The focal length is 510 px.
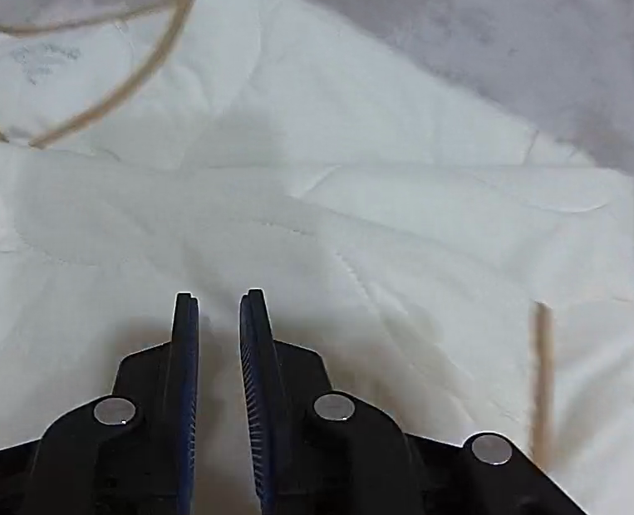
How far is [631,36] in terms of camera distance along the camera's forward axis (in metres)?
0.282

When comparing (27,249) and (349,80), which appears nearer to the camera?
(27,249)

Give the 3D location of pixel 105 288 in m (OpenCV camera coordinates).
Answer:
(-0.066, 0.011, 0.153)

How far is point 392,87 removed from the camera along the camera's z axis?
218mm

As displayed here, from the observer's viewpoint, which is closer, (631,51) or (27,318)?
(27,318)

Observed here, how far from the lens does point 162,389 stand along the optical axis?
0.088m

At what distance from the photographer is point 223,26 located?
0.215 m

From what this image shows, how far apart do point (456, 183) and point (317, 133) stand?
0.061 metres

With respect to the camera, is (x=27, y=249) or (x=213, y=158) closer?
(x=27, y=249)

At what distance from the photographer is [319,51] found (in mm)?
221

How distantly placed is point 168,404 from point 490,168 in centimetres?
16.8

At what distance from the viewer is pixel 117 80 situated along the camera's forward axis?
0.229 meters

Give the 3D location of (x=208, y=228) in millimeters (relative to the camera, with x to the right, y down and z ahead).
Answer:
(-36, -9, 170)

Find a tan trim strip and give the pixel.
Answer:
(542, 382)

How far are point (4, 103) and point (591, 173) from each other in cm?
29.2

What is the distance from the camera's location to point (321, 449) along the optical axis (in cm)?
8.1

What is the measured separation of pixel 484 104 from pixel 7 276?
20.7cm

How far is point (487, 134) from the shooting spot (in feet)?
0.699
